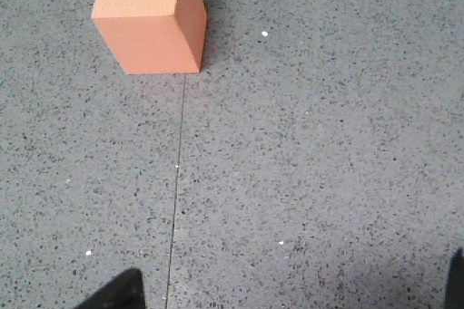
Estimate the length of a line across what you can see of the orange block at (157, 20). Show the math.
Real span ≈ 8.8 cm
Endpoints: (93, 20), (206, 20)
Span in the image = 206 - 93 = 113 px
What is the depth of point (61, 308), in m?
0.283
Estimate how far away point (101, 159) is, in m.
0.328
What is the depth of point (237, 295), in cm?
28.0
